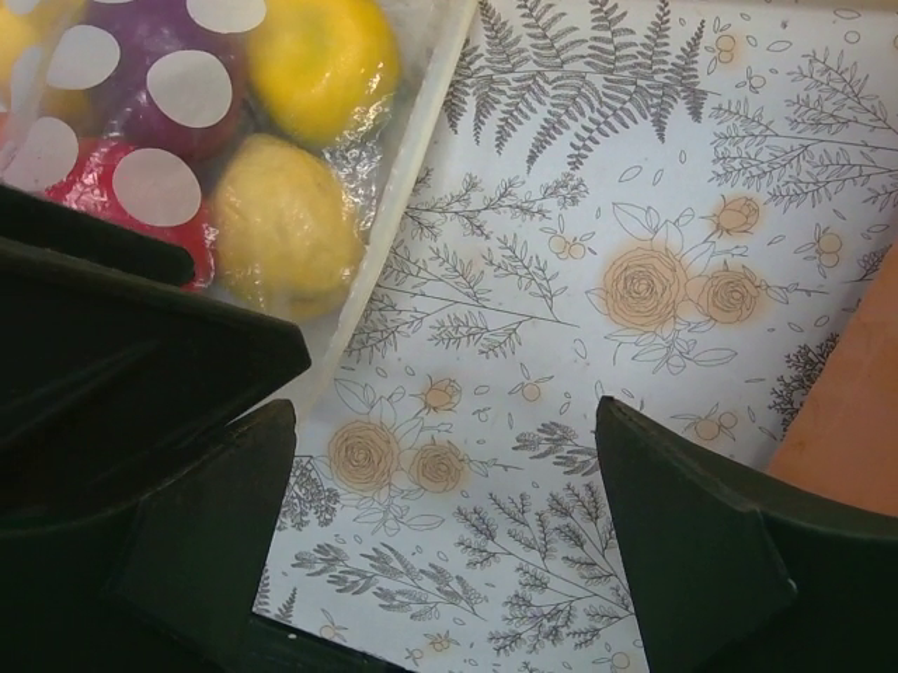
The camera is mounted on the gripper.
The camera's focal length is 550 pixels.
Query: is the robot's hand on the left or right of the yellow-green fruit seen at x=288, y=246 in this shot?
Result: right
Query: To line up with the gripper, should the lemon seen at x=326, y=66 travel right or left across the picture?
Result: right
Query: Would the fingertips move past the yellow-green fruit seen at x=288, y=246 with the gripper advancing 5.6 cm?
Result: nope
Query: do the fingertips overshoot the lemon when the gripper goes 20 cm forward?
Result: yep
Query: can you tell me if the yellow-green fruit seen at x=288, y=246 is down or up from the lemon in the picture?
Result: down
